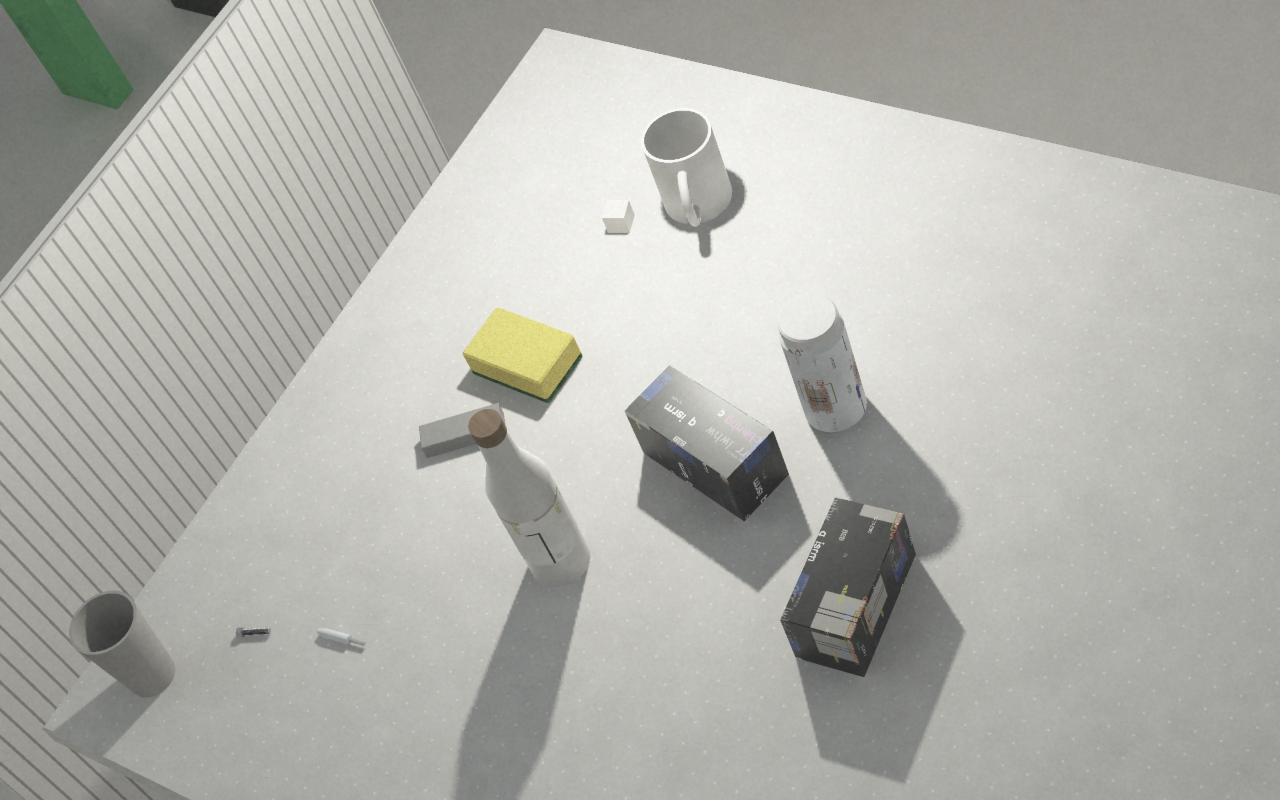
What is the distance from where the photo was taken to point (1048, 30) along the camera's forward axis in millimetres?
3283

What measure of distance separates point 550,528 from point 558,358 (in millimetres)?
247

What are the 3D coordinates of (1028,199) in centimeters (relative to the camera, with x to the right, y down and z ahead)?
(39.1, -20.2, 207.2)

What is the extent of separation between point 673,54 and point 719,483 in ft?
5.586

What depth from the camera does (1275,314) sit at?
6.288ft

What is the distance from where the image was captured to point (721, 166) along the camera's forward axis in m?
2.140

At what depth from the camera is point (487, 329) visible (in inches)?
83.00

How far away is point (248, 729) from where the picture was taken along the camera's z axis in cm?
194.3

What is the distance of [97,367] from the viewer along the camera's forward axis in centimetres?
234.2

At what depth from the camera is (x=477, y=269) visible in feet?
7.255

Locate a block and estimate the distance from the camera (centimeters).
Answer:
(618,216), 216.9 centimeters

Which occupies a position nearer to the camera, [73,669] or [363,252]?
[73,669]

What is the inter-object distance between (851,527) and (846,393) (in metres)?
0.158

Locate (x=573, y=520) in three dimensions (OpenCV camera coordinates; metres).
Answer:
(-0.062, 0.112, 1.914)

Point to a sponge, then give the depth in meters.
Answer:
(522, 354), 2.077 meters

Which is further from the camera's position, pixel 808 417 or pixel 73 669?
pixel 73 669

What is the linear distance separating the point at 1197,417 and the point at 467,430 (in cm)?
70.5

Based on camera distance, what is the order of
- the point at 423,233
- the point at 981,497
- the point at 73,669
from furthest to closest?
the point at 73,669 → the point at 423,233 → the point at 981,497

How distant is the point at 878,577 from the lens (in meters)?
1.785
